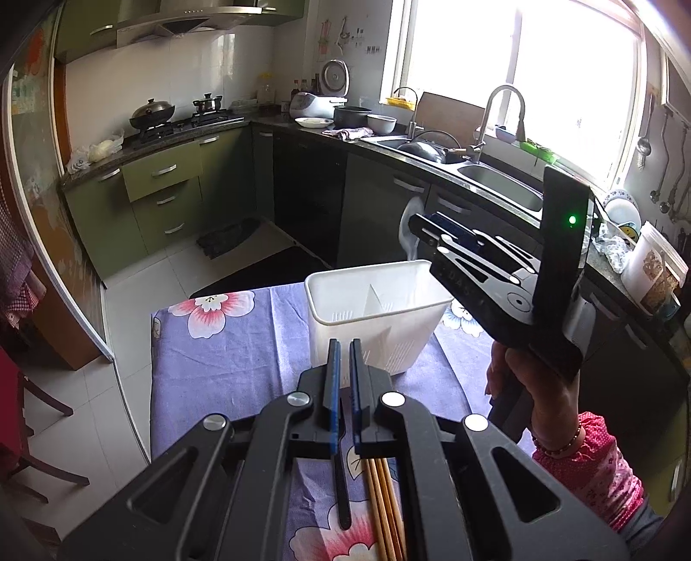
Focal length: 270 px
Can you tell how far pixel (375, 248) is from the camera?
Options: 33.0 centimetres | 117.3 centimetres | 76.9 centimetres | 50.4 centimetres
117.3 centimetres
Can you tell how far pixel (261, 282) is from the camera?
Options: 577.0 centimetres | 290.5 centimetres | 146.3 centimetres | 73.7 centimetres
146.3 centimetres
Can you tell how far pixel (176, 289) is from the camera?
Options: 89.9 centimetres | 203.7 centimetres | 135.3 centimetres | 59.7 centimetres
135.3 centimetres
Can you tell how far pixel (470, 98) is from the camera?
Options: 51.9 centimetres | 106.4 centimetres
106.4 centimetres
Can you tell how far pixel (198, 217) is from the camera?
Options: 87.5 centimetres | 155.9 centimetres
155.9 centimetres
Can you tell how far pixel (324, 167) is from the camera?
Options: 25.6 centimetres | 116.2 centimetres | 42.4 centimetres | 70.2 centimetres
116.2 centimetres
